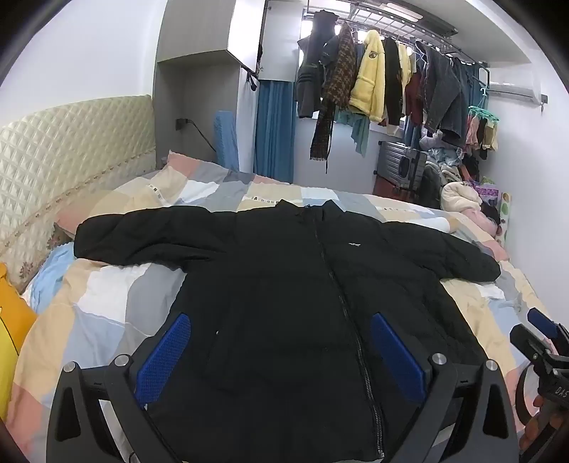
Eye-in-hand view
**Question:** What depth does the camera see the spot at pixel (376, 255) at? Tell me briefly.
**Answer:** Estimated at 52.5 cm.

**Question:** is the camera less than 11 cm away from the spot at pixel (326, 417)
Return a boolean.
**Answer:** false

**Question:** Of the spot at pixel (378, 290) and the spot at pixel (363, 166), which has the smaller depth? Tell me briefly.
**Answer:** Going with the spot at pixel (378, 290).

**Question:** nearer the camera? the spot at pixel (206, 425) or the spot at pixel (380, 164)
Tell me briefly.
**Answer:** The spot at pixel (206, 425) is closest.

**Question:** Quick one: depth of the spot at pixel (321, 155)? Tell me briefly.
**Answer:** Around 150.8 cm.

